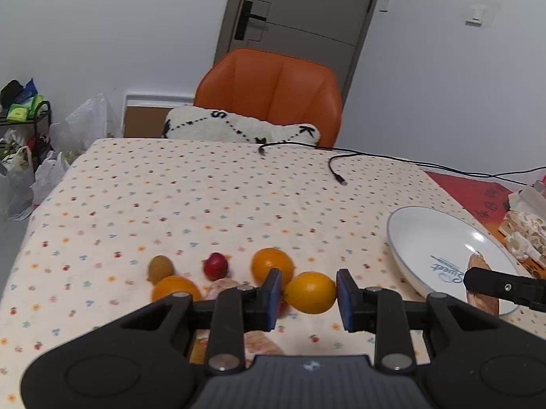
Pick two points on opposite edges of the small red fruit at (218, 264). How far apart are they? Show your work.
Physical size: about 2.4 cm
Edge pixels: (202, 270), (228, 262)
Apparent size = sqrt((228 - 202)^2 + (270 - 262)^2) = 27 px
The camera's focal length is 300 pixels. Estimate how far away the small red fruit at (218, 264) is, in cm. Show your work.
Distance = focal length * physical size / apparent size = 300 * 2.4 / 27 = 26.7 cm
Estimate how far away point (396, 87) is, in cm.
145.1
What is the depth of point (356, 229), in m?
0.392
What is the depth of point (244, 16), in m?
1.365
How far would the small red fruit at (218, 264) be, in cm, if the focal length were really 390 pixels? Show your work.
Distance = focal length * physical size / apparent size = 390 * 2.4 / 27 = 34.7 cm
